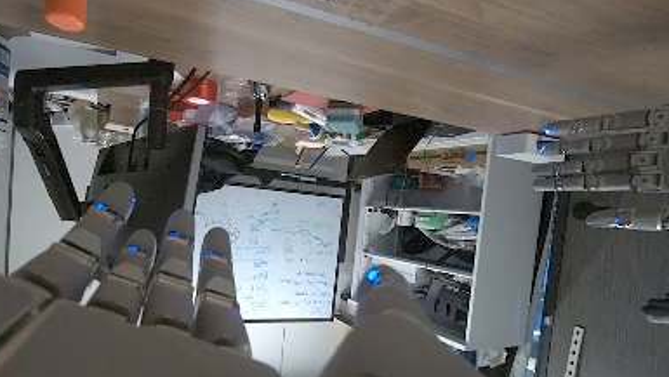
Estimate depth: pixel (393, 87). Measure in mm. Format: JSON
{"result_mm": 719}
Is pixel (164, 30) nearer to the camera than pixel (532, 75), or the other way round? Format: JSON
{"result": "pixel (164, 30)"}
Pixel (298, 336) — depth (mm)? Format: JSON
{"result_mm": 2695}
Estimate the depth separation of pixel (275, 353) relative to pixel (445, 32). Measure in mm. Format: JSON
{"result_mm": 2082}
